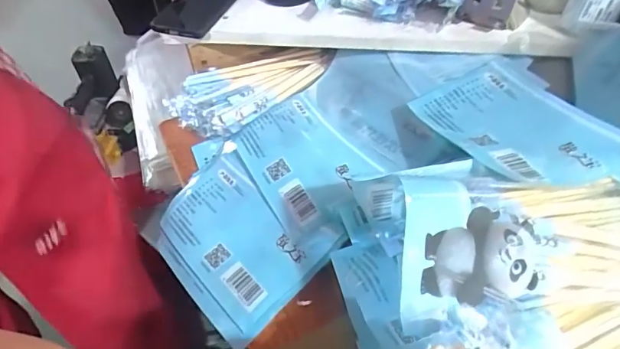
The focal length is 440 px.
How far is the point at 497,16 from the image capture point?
20.76 inches

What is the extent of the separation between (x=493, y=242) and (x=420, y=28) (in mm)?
326

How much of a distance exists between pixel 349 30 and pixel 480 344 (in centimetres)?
42.2

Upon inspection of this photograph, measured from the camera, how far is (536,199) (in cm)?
37.2

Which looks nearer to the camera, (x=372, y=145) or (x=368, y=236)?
(x=368, y=236)

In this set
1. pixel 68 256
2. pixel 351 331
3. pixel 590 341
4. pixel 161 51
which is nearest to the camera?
pixel 590 341

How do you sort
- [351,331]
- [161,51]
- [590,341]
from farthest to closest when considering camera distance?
[161,51] → [351,331] → [590,341]

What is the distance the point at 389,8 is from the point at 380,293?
349 millimetres

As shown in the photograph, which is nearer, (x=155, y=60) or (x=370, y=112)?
(x=370, y=112)

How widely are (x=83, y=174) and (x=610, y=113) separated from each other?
0.63 m

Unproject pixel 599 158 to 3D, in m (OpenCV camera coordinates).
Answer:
(0.257, -0.015, 0.395)

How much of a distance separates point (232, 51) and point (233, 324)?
0.37m

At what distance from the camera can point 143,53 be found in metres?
1.03

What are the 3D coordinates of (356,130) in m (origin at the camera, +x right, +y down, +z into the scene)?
(0.057, -0.054, 0.545)

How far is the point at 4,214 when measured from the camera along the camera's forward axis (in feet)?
1.79

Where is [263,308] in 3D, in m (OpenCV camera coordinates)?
(-0.045, 0.131, 0.435)

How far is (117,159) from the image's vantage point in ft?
3.71

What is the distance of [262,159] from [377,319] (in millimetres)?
242

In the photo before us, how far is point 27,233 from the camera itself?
22.72 inches

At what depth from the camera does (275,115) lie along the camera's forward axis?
55.5 cm

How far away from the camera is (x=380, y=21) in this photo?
553mm

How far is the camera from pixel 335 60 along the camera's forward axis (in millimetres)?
589
